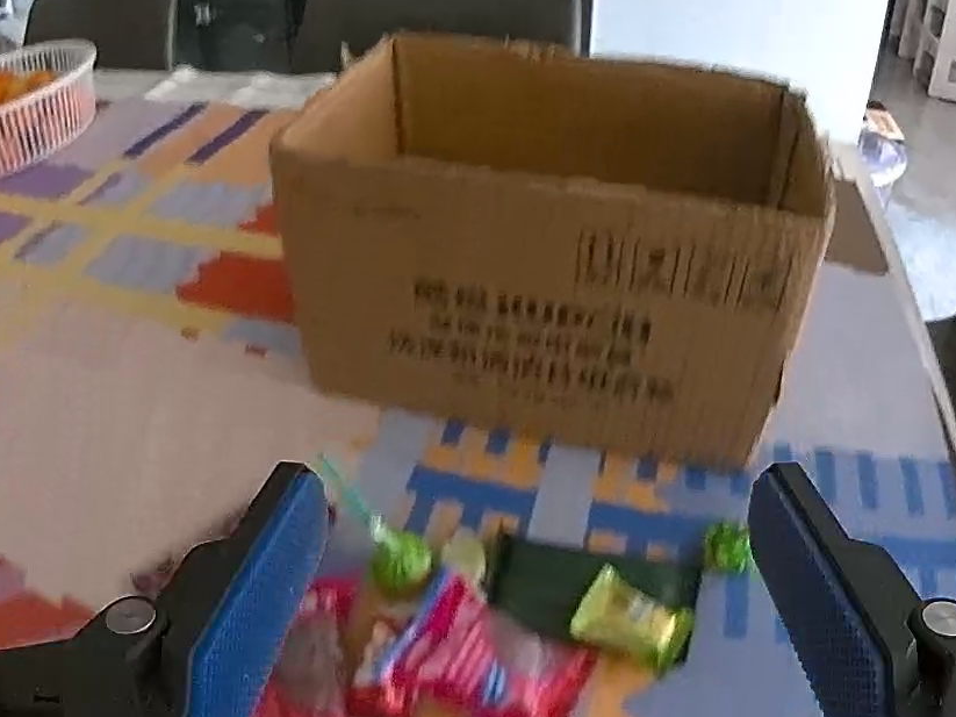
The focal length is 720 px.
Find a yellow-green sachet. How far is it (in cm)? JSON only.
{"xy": [630, 616], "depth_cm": 25.2}
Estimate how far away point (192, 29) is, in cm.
181.7
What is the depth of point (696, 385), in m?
0.31
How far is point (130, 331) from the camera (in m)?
0.41
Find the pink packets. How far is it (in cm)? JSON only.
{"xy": [482, 662], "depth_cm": 22.5}
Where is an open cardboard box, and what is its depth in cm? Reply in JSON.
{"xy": [552, 267], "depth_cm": 28.5}
